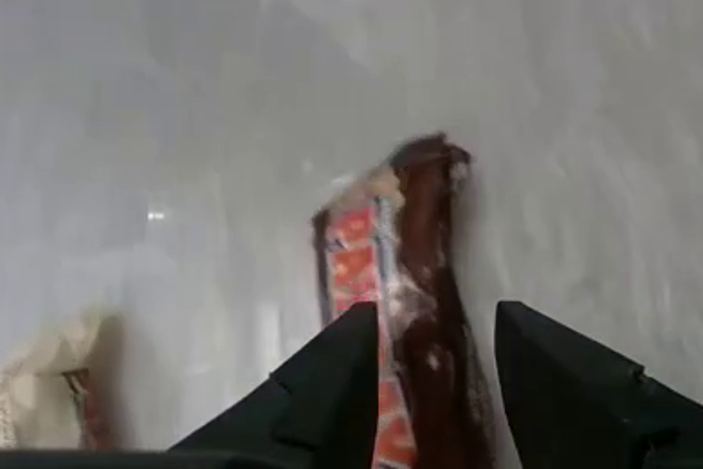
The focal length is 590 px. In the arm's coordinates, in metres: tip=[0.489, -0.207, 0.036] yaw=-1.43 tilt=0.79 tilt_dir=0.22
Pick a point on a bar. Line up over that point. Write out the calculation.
Bar: pixel (419, 293)
Where the gripper would land: (437, 379)
Gap right in the picture ≈ -0.004 m
Gap up in the picture ≈ 0.022 m
Picture right, in the arm's axes = (cos(yaw), sin(yaw)) = (cos(-1.43), sin(-1.43)) = (0.140, -0.990)
Picture up, in the arm's axes = (-sin(yaw), cos(yaw)) = (0.990, 0.140)
Move = gap right · picture right + gap up · picture up = -0.004 · (0.140, -0.990) + 0.022 · (0.990, 0.140) = (0.021, 0.007) m
New position = tip + move = (0.489, -0.207) + (0.021, 0.007) = (0.510, -0.200) m
Length of the move = √(0.021² + 0.007²) = 0.022 m
Lined up to begin with (within 0.02 m)? 0.022 ≥ 0.02, so no
